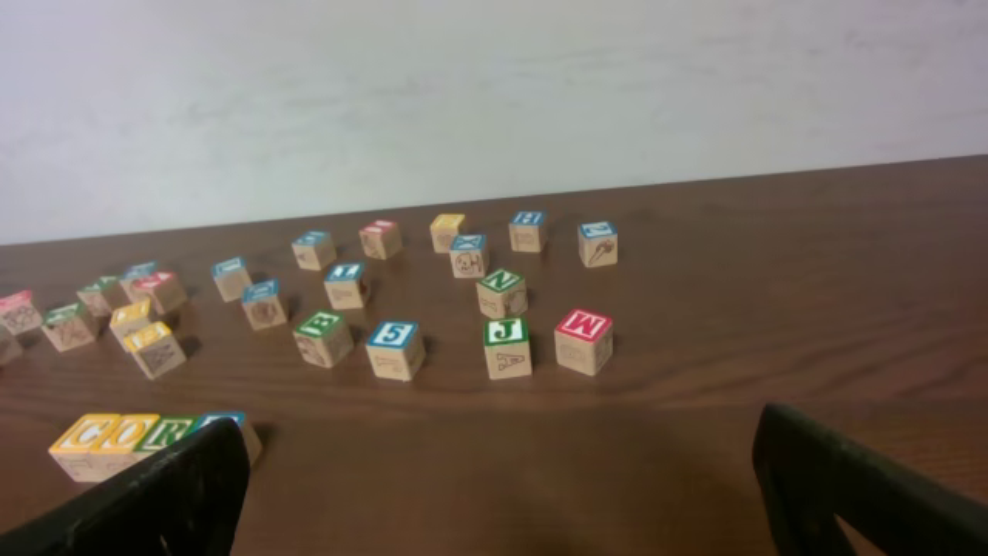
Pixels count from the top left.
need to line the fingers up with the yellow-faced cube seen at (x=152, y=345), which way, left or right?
Left
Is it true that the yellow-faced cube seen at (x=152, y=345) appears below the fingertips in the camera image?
No
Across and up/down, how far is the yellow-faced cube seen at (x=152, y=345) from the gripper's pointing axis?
Left 0.270 metres, then down 0.143 metres
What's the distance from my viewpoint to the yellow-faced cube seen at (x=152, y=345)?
0.395 metres
